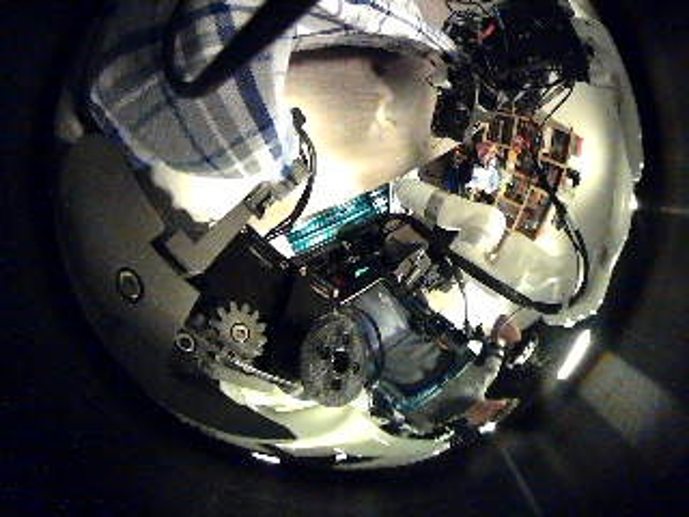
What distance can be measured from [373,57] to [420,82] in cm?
13.9

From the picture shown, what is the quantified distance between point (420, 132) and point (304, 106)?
277 mm

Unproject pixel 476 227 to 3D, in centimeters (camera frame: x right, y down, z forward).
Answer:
(29.1, 11.9, 29.3)

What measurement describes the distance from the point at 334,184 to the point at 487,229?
347 millimetres

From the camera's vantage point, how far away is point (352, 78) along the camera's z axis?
0.236 m

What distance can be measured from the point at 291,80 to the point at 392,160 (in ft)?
0.807

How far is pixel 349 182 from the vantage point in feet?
0.985

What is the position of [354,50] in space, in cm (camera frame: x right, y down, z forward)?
(1.1, -19.8, 22.1)

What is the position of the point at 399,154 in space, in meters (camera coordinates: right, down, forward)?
(0.114, -0.044, 0.345)

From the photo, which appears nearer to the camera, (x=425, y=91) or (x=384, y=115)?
(x=384, y=115)

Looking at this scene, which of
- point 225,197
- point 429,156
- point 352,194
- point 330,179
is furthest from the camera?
point 429,156

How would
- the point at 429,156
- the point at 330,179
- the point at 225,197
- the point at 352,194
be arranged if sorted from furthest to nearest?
1. the point at 429,156
2. the point at 352,194
3. the point at 330,179
4. the point at 225,197

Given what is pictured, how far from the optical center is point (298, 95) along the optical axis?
0.677 ft

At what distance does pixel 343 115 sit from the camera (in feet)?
0.822

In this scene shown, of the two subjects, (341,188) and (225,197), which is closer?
(225,197)

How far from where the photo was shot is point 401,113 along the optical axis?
311 millimetres

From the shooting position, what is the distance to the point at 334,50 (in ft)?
0.679

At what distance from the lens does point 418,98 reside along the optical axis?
0.324 meters

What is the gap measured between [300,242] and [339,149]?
0.902 ft

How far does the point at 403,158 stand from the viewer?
35.8cm

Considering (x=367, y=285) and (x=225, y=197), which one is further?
(x=367, y=285)

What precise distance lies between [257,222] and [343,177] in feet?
0.536

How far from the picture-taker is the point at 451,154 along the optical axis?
2049 mm
